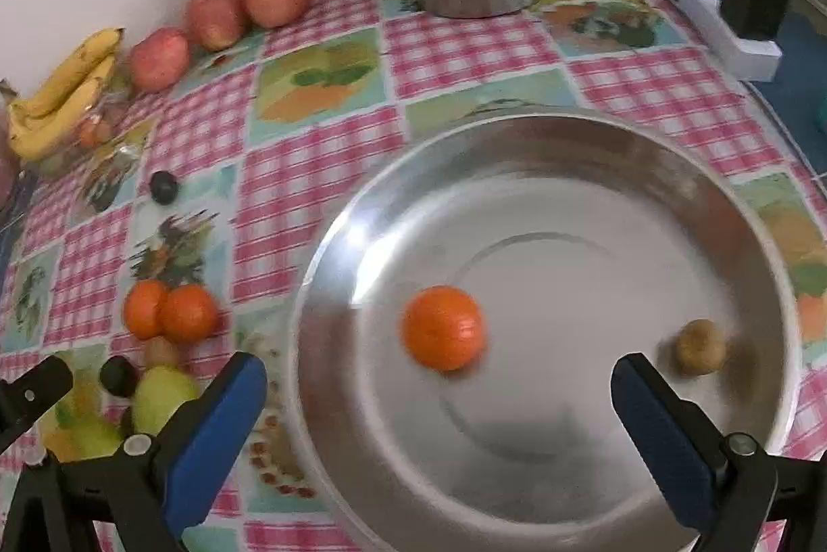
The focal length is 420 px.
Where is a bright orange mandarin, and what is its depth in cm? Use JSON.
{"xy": [443, 329], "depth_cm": 16.6}
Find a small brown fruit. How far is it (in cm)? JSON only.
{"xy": [700, 347], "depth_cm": 14.8}
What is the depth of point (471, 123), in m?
0.214
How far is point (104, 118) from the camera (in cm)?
34.5
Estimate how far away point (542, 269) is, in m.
0.203
